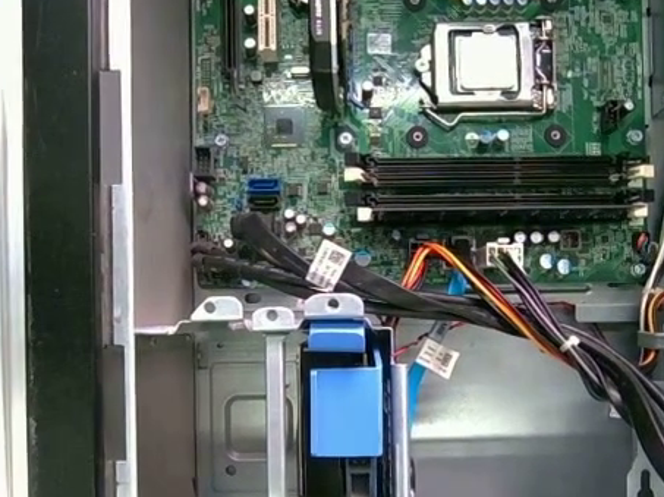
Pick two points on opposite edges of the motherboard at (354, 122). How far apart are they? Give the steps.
True size: about 24.5 cm
Endpoints: (194, 122), (645, 122)
Size in pixels = 645 - 194 = 451 px
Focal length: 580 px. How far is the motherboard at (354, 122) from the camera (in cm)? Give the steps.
Depth = focal length * true size / size in pixels = 580 * 24.5 / 451 = 31.5 cm
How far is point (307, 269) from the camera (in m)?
0.248
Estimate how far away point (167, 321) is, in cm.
25.4
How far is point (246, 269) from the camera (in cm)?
26.4
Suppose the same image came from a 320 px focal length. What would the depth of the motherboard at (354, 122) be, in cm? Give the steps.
Depth = focal length * true size / size in pixels = 320 * 24.5 / 451 = 17.4 cm
